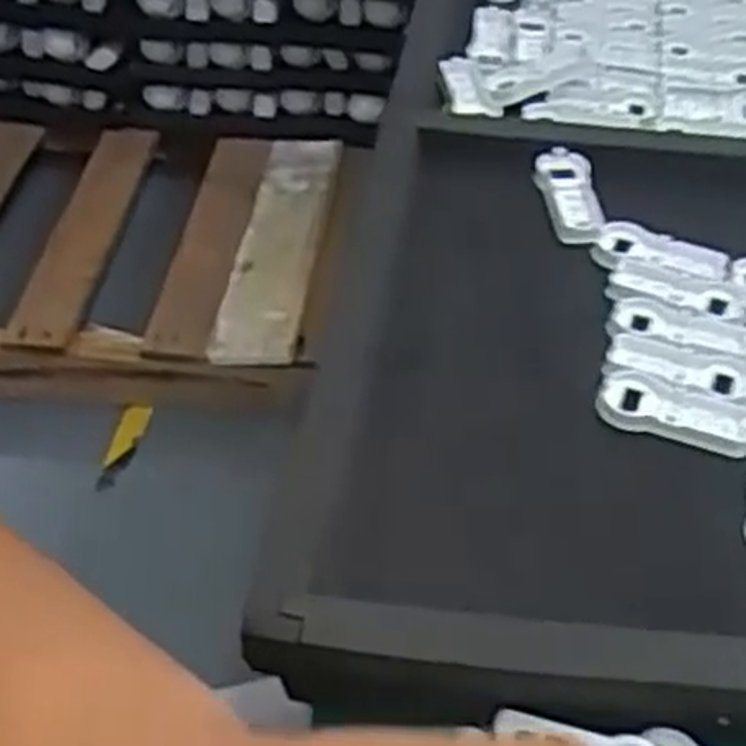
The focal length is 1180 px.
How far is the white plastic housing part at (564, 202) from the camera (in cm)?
52.7
